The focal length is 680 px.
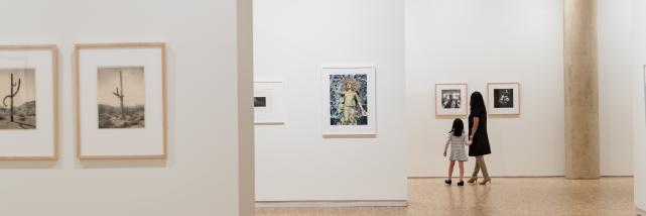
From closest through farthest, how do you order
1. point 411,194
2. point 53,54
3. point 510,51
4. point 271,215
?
point 53,54 < point 271,215 < point 411,194 < point 510,51

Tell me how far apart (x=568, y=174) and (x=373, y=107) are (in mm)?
8768

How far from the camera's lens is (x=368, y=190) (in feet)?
46.0

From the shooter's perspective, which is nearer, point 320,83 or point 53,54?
point 53,54

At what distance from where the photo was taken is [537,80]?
2033 centimetres

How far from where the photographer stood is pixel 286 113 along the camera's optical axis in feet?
46.4

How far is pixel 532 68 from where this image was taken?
2031cm

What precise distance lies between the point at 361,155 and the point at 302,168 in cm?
124

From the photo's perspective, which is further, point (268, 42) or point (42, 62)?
point (268, 42)

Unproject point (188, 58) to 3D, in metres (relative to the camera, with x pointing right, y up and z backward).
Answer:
(-1.21, 0.45, -6.09)

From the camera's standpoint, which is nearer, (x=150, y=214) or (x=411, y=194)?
(x=150, y=214)

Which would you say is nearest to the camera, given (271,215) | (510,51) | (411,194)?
(271,215)

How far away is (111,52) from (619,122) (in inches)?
702

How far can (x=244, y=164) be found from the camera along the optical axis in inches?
255

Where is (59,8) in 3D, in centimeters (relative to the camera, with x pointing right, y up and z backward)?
(-239, 90, -613)

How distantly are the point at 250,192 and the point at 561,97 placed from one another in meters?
15.6

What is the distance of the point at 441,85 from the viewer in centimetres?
2022

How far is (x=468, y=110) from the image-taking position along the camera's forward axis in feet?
66.2

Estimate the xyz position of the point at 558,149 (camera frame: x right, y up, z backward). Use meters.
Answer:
(7.12, -1.26, -20.41)

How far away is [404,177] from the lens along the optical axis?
13.9m

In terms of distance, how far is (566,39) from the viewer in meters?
19.8

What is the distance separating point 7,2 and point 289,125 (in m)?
8.35

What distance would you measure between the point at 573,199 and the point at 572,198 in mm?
193
